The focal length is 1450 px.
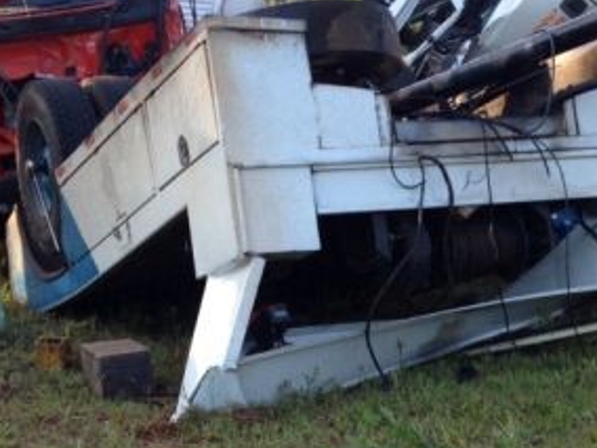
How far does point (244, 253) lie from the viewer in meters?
4.71

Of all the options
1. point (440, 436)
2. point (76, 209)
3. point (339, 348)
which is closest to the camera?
point (440, 436)

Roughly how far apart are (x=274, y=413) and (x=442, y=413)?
1.83ft

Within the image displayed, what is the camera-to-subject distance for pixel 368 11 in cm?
526

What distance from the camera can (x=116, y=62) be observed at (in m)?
8.05

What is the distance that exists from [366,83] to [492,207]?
0.67 meters

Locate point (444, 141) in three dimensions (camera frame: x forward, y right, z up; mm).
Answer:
(5199, 524, 294)

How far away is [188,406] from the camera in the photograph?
4.77 m

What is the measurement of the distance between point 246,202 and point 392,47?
996mm

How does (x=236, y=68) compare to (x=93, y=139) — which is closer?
(x=236, y=68)

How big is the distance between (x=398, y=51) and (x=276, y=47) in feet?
2.27

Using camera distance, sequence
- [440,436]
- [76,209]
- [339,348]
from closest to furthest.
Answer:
1. [440,436]
2. [339,348]
3. [76,209]

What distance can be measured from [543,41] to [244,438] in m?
1.81

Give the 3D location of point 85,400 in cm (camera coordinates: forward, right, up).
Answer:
(516, -75, -62)

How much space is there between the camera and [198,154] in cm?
494

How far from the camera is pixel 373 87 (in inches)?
215

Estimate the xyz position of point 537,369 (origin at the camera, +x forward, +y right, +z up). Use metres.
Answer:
(5.30, 0.87, -0.53)

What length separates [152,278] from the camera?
6344 mm

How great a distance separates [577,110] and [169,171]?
155 centimetres

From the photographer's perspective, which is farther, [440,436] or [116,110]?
[116,110]

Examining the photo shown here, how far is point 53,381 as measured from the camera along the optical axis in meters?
5.52

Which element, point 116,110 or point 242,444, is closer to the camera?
point 242,444

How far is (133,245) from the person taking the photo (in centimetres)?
569
